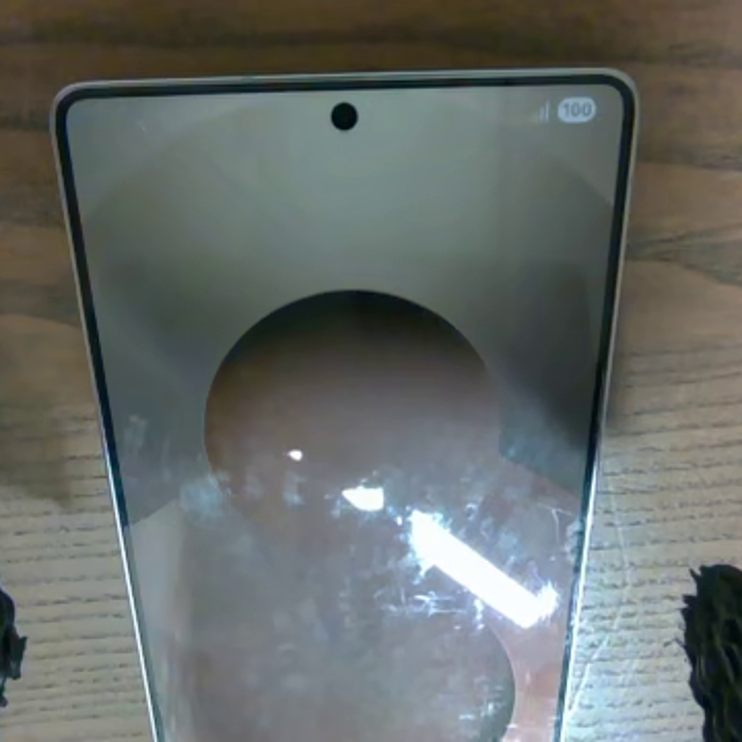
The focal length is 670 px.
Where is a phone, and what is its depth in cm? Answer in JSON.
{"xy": [347, 229], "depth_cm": 9.1}
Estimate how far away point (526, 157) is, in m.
0.089
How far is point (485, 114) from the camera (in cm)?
8.7
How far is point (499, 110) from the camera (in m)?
0.087
